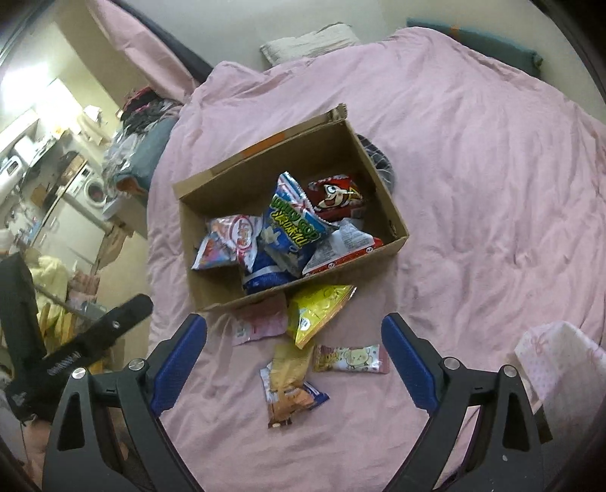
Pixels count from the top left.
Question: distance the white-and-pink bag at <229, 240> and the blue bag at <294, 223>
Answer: Straight line: 0.104 meters.

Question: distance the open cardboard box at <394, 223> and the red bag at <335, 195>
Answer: Straight line: 0.084 meters.

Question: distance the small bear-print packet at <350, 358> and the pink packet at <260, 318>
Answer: Straight line: 0.144 meters.

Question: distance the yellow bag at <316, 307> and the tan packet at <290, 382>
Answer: Straight line: 0.094 meters.

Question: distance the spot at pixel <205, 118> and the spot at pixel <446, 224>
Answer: Straight line: 0.829 meters.

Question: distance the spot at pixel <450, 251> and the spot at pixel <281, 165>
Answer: Straight line: 0.281 meters.

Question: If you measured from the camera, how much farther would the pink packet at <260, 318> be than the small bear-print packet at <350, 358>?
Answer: The pink packet at <260, 318> is farther by 0.073 meters.

